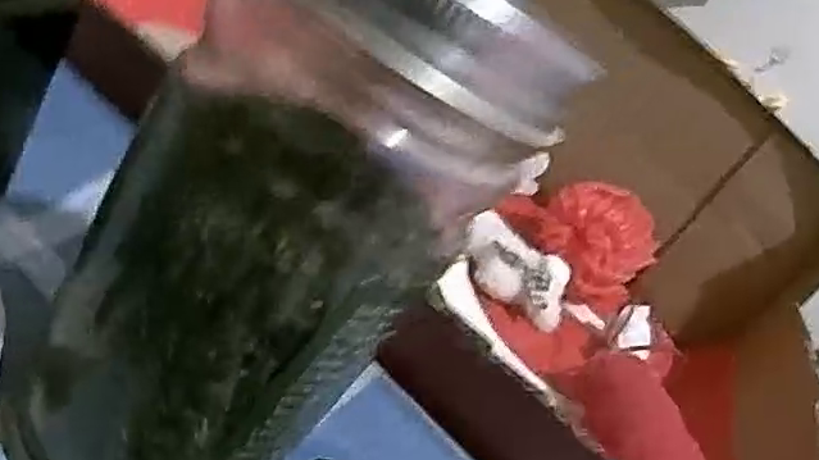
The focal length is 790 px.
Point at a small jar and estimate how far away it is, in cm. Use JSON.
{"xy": [363, 91], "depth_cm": 9.5}
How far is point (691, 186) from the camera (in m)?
0.404
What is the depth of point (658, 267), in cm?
42.6
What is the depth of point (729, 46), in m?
1.094
